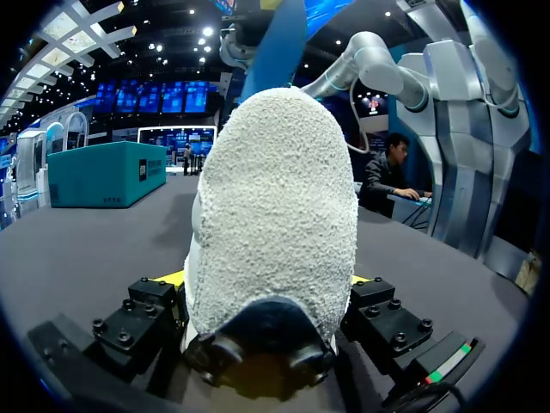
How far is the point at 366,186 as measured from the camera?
1407mm

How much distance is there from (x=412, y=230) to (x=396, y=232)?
2.89 inches

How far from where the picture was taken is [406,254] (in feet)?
0.68

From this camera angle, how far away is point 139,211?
295mm

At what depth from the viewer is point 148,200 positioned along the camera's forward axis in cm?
36.9

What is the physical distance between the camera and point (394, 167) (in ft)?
4.02

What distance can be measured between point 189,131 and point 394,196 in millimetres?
5617

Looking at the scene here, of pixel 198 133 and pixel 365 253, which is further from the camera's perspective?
pixel 198 133

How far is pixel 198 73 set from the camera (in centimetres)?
431.3

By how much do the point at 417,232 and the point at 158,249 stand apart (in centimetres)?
46.9

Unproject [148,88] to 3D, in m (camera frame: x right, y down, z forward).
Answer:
(-3.953, -3.853, 4.018)

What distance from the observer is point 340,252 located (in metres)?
0.06

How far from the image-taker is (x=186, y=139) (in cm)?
496.6

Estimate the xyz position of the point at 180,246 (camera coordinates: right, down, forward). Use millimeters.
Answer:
(-107, 49, 199)

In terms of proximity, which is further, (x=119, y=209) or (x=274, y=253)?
(x=119, y=209)

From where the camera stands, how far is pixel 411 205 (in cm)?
87.9

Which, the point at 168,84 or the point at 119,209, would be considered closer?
the point at 119,209

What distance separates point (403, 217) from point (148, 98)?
677.3 centimetres

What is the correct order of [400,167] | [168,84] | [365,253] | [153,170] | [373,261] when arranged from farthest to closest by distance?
[168,84] > [400,167] > [153,170] > [365,253] > [373,261]

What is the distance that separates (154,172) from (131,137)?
6.01m

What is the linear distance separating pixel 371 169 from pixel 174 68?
5964 mm

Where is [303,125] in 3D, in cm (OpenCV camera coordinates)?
(1.2, -2.9, 6.0)

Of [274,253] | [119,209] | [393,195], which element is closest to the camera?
[274,253]
